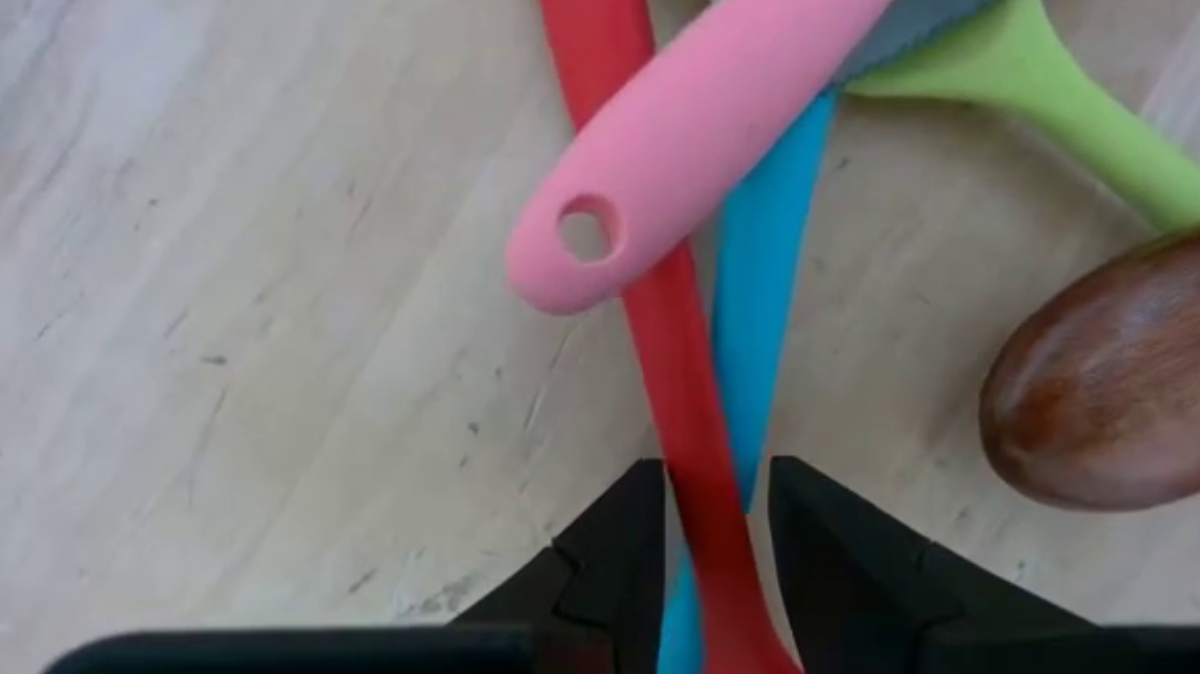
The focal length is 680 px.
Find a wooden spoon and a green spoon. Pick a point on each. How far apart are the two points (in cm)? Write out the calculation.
Wooden spoon: pixel (1144, 394), depth ~ 10.2 cm
Green spoon: pixel (1001, 63), depth ~ 10.6 cm
Gap across the image ~ 5.6 cm
Depth gap = 10.6 - 10.2 = 0.4 cm
Total distance = sqrt(gap across the image**2 + depth gap**2) = sqrt(5.6**2 + 0.4**2) = 5.6 cm
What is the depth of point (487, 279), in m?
0.113
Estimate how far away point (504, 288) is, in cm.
11.3
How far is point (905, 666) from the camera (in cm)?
6.1
